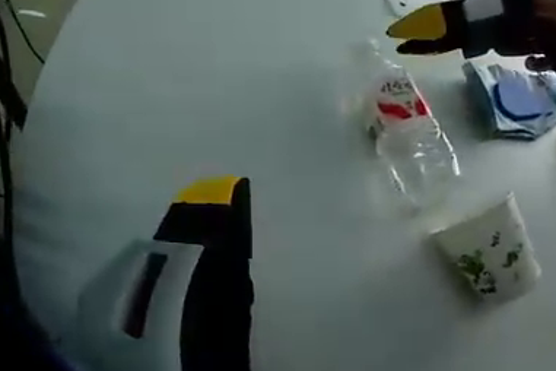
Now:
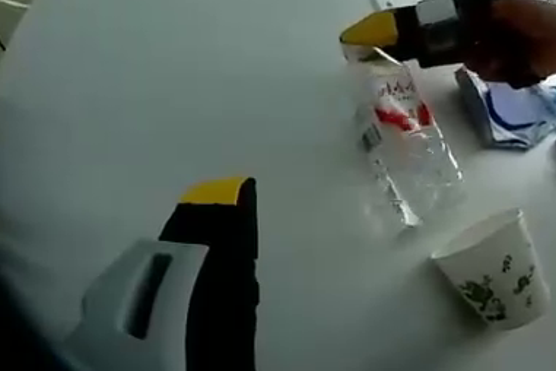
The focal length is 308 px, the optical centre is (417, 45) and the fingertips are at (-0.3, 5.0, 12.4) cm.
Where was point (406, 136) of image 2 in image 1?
[407, 127]
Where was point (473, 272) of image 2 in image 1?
[466, 247]
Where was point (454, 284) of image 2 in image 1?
[452, 258]
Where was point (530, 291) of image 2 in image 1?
[518, 266]
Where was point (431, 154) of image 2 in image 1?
[433, 142]
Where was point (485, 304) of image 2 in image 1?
[478, 277]
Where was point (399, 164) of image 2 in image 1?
[401, 152]
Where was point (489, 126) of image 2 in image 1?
[494, 117]
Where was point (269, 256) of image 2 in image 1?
[268, 248]
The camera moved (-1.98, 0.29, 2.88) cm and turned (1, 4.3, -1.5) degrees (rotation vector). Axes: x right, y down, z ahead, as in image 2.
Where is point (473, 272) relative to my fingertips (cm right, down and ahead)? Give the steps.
In image 1: (466, 247)
Lens distortion: too large to triangulate
Depth by eye ≈ 16.0 cm
Right of the camera ≈ 3.7 cm
Down from the camera ≈ 14.9 cm
Offset = (right, down, depth) - fingertips = (3.7, 14.9, 16.0) - (-0.3, 5.0, 12.4) = (4.0, 9.9, 3.6) cm
Between the fingers? no
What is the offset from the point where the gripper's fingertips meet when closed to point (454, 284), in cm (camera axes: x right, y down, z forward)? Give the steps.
In image 1: (452, 258)
Lens distortion: too large to triangulate
Depth by eye ≈ 16.8 cm
Right of the camera ≈ 2.7 cm
Down from the camera ≈ 16.8 cm
Offset = (right, down, depth) - fingertips = (2.7, 16.8, 16.8) - (-0.3, 5.0, 12.4) = (3.0, 11.8, 4.4) cm
Between the fingers? no
